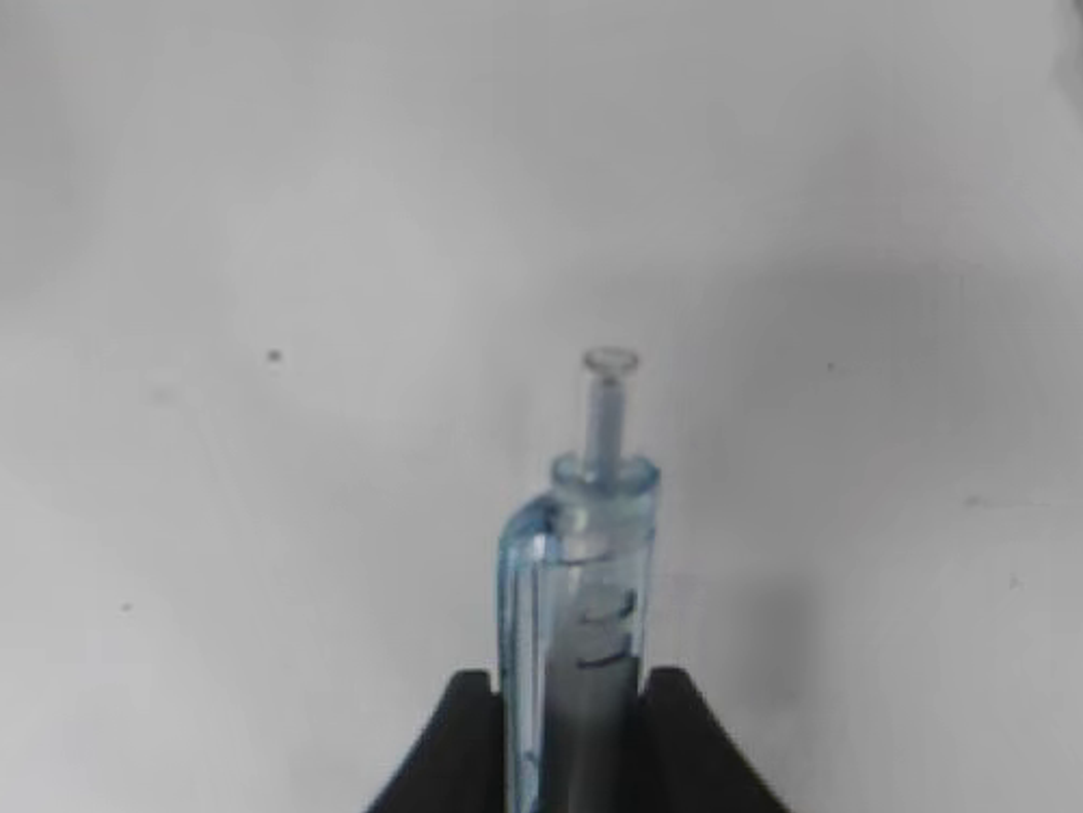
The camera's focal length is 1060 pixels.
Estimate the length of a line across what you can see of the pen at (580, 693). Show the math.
Actual size: about 1.5 cm
Edge pixels: (501, 686), (635, 698)
Size in the image = sqrt((635 - 501)^2 + (698 - 686)^2) = 135 px
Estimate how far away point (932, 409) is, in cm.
12.9
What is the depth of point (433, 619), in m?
0.147
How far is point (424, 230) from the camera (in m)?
0.125
